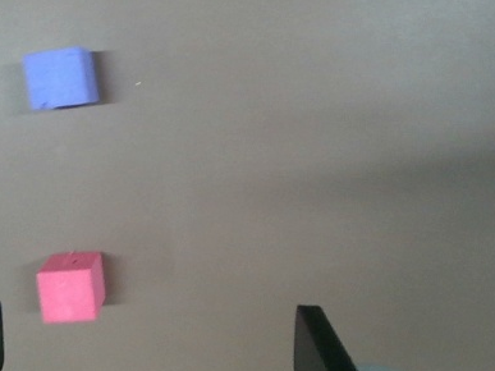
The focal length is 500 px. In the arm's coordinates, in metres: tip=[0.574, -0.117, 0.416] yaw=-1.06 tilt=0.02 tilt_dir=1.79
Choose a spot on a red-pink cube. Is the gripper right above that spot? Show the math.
Red-pink cube: at (70, 287)
Where the gripper would land: (180, 169)
Offset right in the picture ~ -0.122 m
Offset up in the picture ~ -0.122 m
Picture right, in the arm's axes = (cos(yaw), sin(yaw)) = (cos(-1.06), sin(-1.06)) = (0.489, -0.872)
Picture up, in the arm's axes = (-sin(yaw), cos(yaw)) = (0.872, 0.489)
Move = offset right * picture right + offset up * picture up = -0.122 * (0.489, -0.872) + (-0.122) * (0.872, 0.489) = (-0.166, 0.047) m
Goal = tip + move = (0.574, -0.117) + (-0.166, 0.047) = (0.408, -0.070) m
Distance to move = sqrt((-0.166)**2 + 0.047**2) = 0.173 m
Lined up (within 0.02 m)? 0.173 >= 0.02, so no
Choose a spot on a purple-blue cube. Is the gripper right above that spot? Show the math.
Purple-blue cube: at (59, 78)
Where the gripper would land: (180, 169)
Offset right in the picture ~ -0.124 m
Offset up in the picture ~ 0.106 m
Picture right, in the arm's axes = (cos(yaw), sin(yaw)) = (cos(-1.06), sin(-1.06)) = (0.489, -0.872)
Picture up, in the arm's axes = (-sin(yaw), cos(yaw)) = (0.872, 0.489)
Move = offset right * picture right + offset up * picture up = -0.124 * (0.489, -0.872) + 0.106 * (0.872, 0.489) = (0.032, 0.160) m
Goal = tip + move = (0.574, -0.117) + (0.032, 0.160) = (0.606, 0.043) m
Distance to move = sqrt(0.032**2 + 0.160**2) = 0.163 m
Lined up (within 0.02 m)? 0.163 >= 0.02, so no
